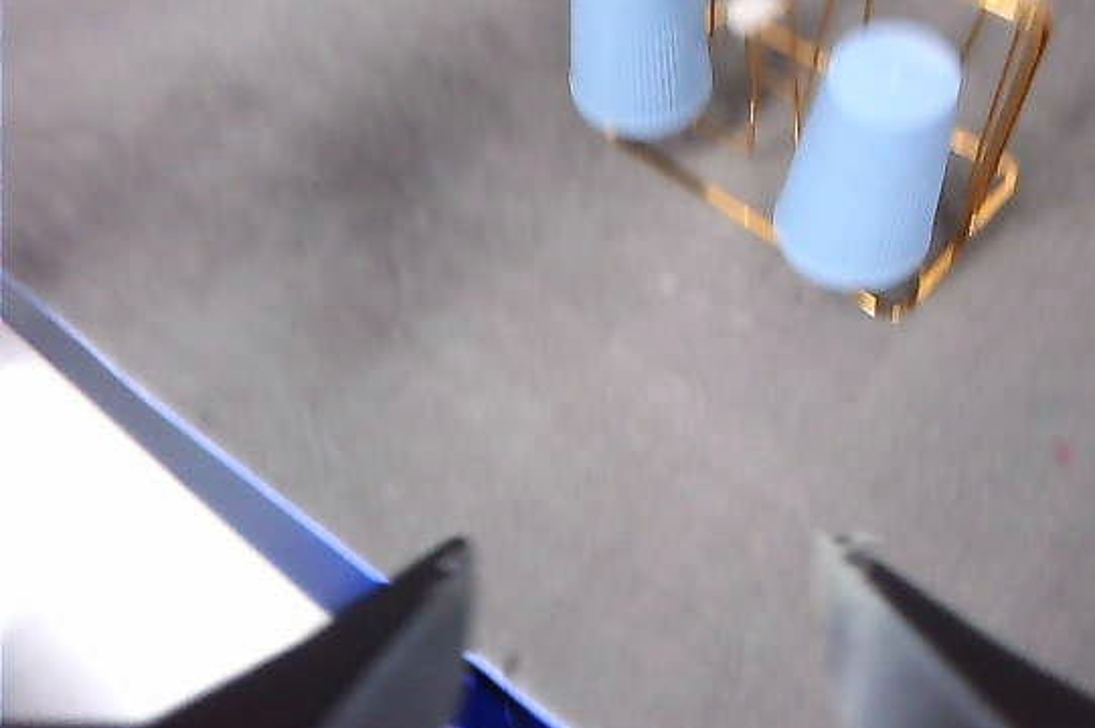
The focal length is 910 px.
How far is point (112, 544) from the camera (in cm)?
46.9
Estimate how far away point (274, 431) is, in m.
0.49
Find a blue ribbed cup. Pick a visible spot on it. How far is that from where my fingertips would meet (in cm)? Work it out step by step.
Where the fingertips would meet: at (663, 559), depth ≈ 13.4 cm
Blue ribbed cup: at (640, 57), depth ≈ 46.4 cm
Ahead = object depth - fingertip depth = 46.4 - 13.4 = 33.0 cm
Right of the fingertips ≈ -1.2 cm
Down from the fingertips ≈ -19.2 cm
Distance = sqrt(ahead^2 + right^2 + down^2) = sqrt(33.0^2 + (-1.2)^2 + (-19.2)^2) = 38.2 cm
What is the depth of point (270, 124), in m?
0.58
